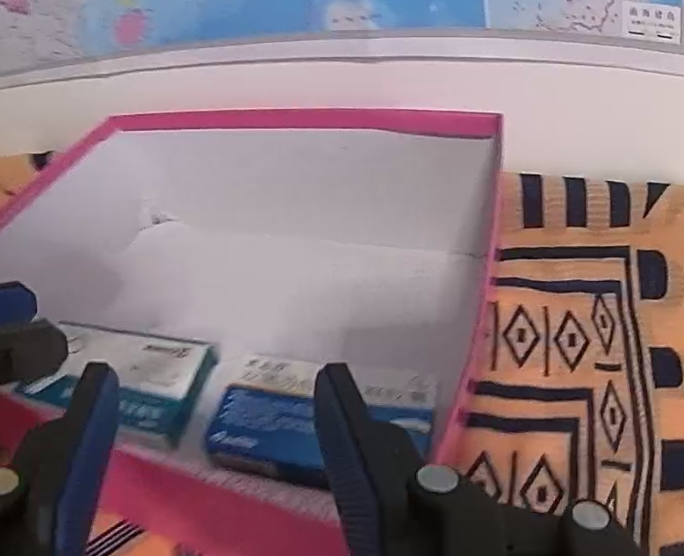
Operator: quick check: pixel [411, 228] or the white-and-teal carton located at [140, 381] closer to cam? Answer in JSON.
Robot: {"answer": "white-and-teal carton located at [140, 381]"}
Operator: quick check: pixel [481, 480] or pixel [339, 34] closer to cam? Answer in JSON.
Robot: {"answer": "pixel [481, 480]"}
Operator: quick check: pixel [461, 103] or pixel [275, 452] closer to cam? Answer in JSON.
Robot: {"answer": "pixel [275, 452]"}
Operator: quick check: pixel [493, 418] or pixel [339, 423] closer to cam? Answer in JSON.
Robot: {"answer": "pixel [339, 423]"}
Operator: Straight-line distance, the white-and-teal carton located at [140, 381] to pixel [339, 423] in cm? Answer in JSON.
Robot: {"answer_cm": 22.4}
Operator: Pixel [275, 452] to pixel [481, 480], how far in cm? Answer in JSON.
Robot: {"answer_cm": 10.5}
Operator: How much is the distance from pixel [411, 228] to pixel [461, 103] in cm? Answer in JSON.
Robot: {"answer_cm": 9.1}
